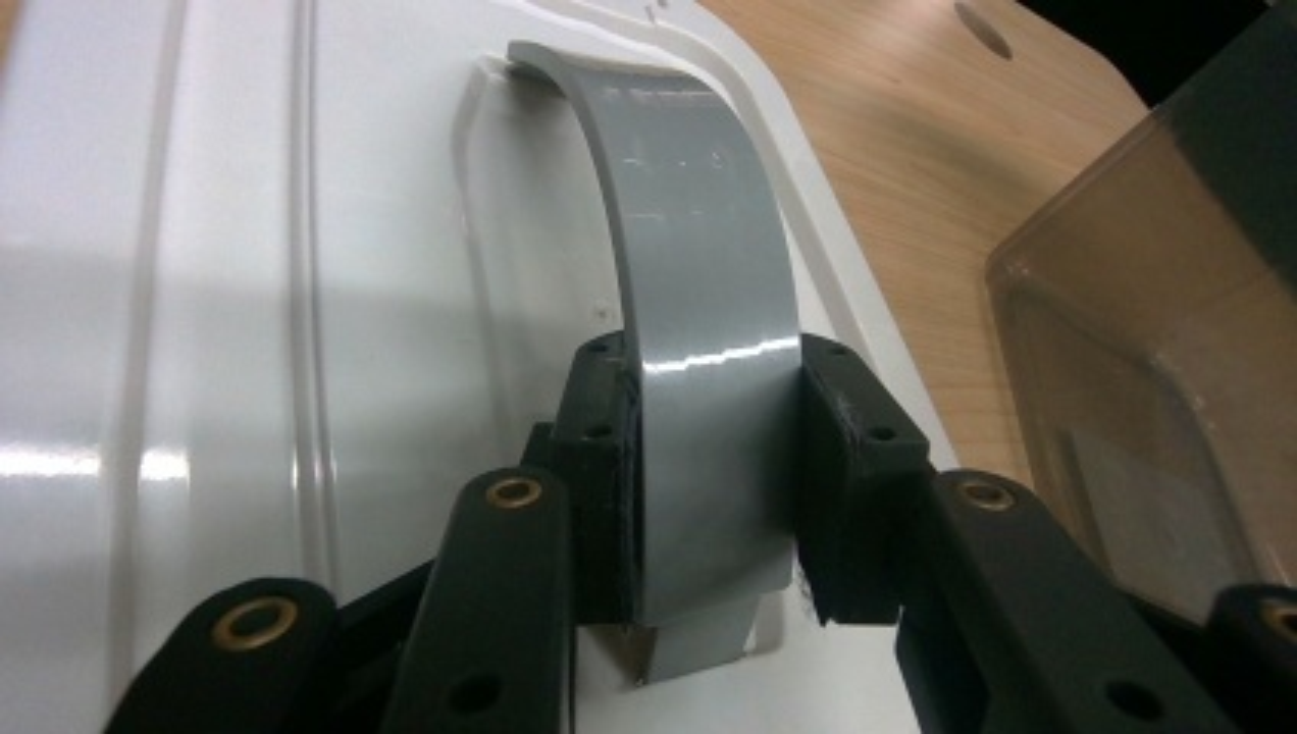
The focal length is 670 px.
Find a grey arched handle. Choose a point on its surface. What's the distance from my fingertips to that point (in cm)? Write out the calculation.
Where the fingertips would meet: at (705, 411), depth ≈ 11.4 cm
Grey arched handle: at (705, 270), depth ≈ 8.4 cm
Ahead = object depth − fingertip depth = 8.4 − 11.4 = -3.0 cm
Right of the fingertips ≈ -0.3 cm
Down from the fingertips ≈ -2.0 cm
Total distance = √(ahead² + right² + down²) = √((-3.0)² + (-0.3)² + (-2.0)²) = 3.6 cm
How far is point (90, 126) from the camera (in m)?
0.092
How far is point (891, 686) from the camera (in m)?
0.113
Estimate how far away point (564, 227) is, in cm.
13.9
